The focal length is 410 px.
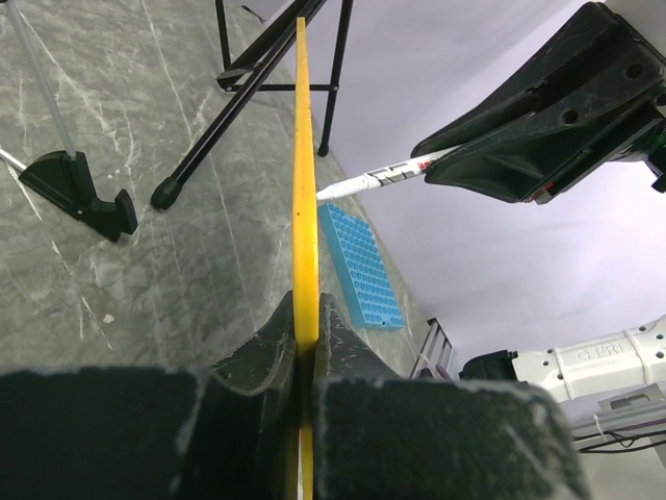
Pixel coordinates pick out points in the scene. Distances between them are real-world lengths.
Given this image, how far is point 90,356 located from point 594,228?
2.508ft

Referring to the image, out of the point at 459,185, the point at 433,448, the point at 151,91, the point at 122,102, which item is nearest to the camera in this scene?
the point at 433,448

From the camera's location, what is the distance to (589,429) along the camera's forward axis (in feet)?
2.403

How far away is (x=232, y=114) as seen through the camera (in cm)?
37.0

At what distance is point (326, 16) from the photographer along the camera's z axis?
31.16 inches

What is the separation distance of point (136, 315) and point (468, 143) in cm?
24.6

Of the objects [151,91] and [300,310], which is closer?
[300,310]

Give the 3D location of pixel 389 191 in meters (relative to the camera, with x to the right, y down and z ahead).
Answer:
(0.116, -0.122, 0.812)

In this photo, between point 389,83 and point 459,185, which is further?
point 389,83

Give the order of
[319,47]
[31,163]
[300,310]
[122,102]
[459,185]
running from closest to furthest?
[300,310] → [459,185] → [31,163] → [122,102] → [319,47]

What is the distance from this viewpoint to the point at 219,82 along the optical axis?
0.519m

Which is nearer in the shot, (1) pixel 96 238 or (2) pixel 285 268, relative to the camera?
(1) pixel 96 238

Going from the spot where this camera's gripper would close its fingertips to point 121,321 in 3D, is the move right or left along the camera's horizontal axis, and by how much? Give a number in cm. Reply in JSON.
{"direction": "left", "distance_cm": 13.7}

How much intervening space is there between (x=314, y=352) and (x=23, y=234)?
0.799 ft

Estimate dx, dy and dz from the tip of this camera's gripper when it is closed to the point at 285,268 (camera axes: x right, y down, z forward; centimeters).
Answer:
(-4.7, 0.0, 32.4)

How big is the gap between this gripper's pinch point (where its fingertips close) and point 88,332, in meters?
0.183

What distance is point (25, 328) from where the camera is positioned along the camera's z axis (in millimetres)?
226

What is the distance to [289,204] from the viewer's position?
552 millimetres

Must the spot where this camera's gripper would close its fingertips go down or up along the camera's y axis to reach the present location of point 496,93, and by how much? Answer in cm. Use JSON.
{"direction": "up", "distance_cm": 10.8}

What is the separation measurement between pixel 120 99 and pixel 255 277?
209mm

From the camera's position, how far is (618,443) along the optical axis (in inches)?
28.38

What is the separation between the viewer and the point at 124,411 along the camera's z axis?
0.032 metres

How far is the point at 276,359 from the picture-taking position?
0.085 metres

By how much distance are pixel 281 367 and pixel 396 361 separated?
1.811ft

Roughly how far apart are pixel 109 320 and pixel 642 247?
79.5 centimetres

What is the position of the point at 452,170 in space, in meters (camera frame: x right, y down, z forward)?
(0.068, -0.046, 0.228)

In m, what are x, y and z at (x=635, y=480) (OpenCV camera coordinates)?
(0.587, 0.440, 0.780)
